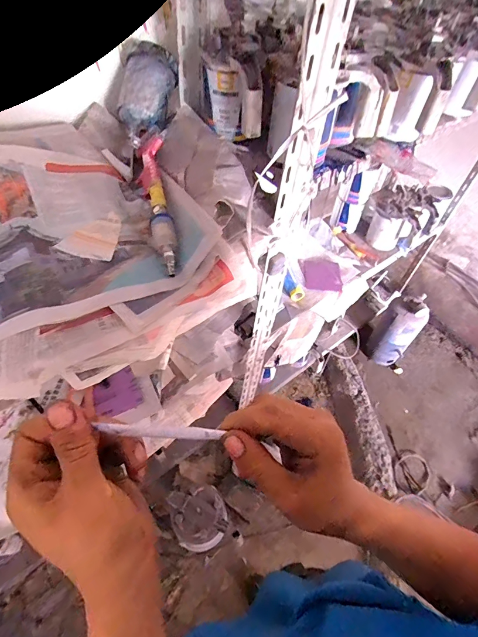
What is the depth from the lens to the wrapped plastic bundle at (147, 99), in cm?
65.4
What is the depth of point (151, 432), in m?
0.239
